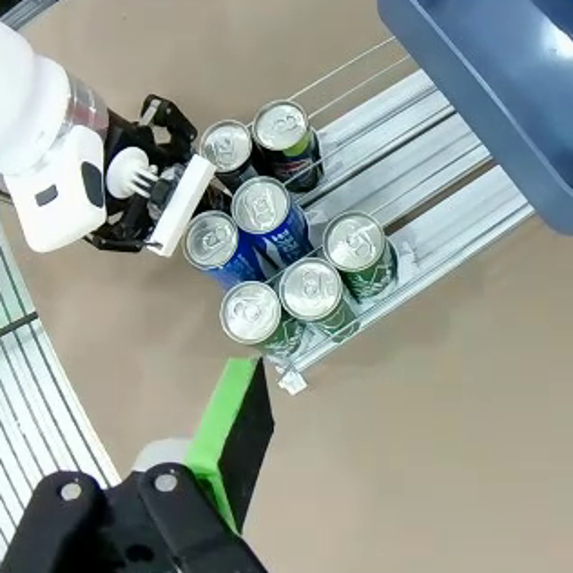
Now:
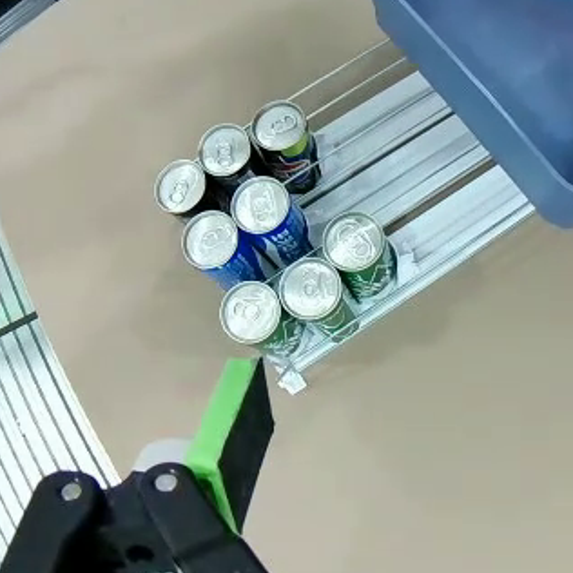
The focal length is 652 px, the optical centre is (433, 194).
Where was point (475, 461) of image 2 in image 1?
[476, 461]
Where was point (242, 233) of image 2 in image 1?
[242, 233]
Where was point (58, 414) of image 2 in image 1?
[59, 414]
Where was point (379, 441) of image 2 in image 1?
[380, 441]
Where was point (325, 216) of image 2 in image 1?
[325, 216]
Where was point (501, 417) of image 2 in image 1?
[502, 418]
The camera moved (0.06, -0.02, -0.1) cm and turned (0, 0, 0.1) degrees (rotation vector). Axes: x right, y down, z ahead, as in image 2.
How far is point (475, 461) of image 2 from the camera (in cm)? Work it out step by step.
Same point in image 1: (476, 461)
Lens distortion: too large to triangulate
Depth by eye ~ 59.8 cm
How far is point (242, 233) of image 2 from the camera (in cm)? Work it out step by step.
Same point in image 1: (242, 233)
Lens distortion: too large to triangulate
Depth by eye ~ 54.7 cm
